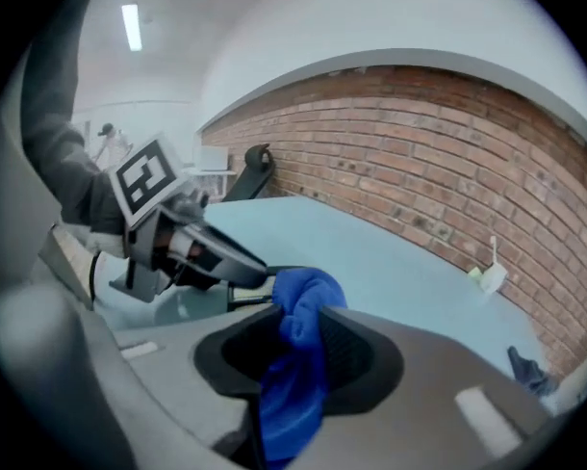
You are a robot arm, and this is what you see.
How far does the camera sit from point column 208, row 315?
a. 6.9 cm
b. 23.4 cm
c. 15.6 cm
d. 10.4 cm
c
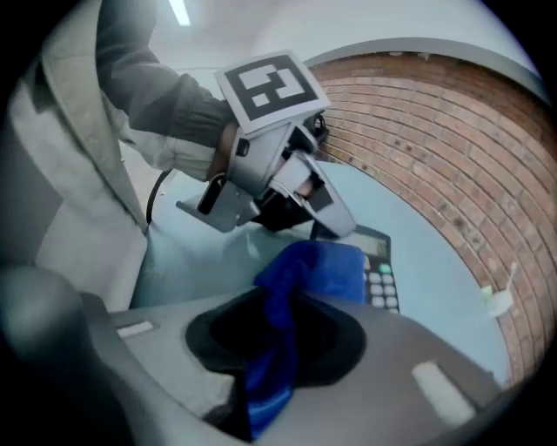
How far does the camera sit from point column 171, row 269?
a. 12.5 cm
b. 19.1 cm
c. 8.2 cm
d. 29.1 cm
a
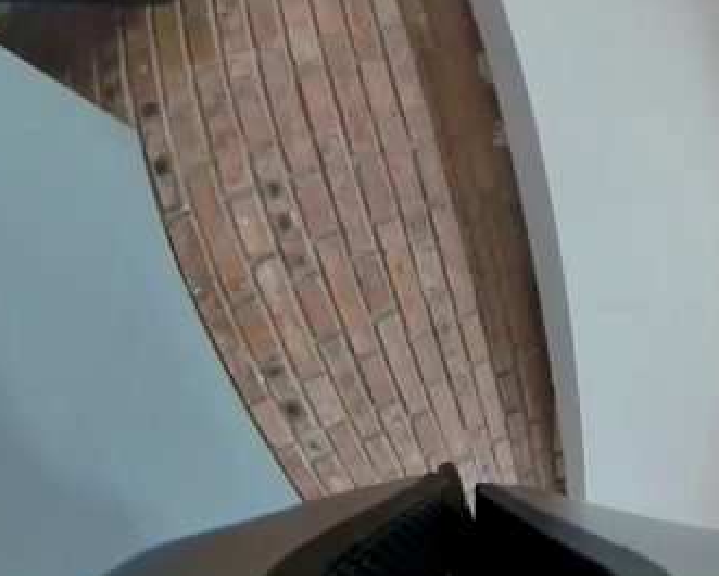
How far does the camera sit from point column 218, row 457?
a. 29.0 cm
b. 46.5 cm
b
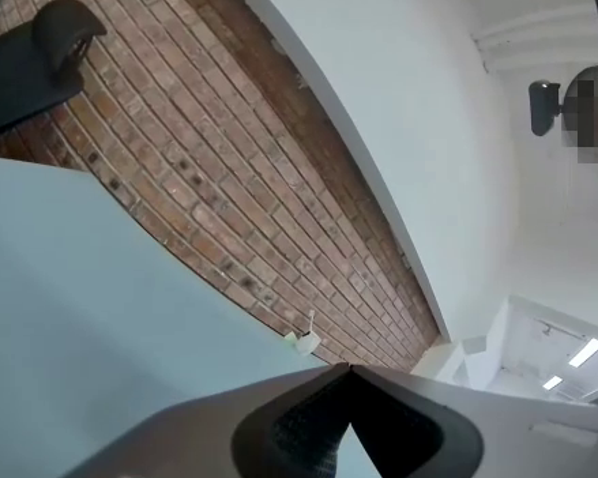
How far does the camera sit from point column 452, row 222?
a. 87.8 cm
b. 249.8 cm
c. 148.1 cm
a
